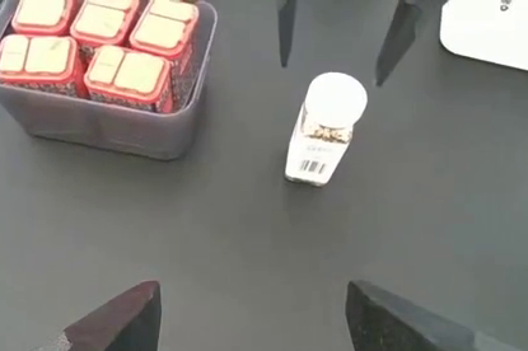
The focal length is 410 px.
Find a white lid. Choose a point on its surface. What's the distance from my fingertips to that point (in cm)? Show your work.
Where the fingertips would meet: pixel (251, 305), depth ~ 11.0 cm
White lid: pixel (335, 102), depth ~ 31.3 cm
Forward = object depth - fingertip depth = 31.3 - 11.0 = 20.3 cm
Right of the fingertips ~ 8.3 cm
Down from the fingertips ~ -11.9 cm
Total distance = sqrt(forward**2 + right**2 + down**2) = sqrt(20.3**2 + 8.3**2 + (-11.9)**2) = 25.0 cm
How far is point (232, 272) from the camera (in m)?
0.371
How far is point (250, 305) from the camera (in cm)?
36.1
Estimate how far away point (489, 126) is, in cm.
44.2
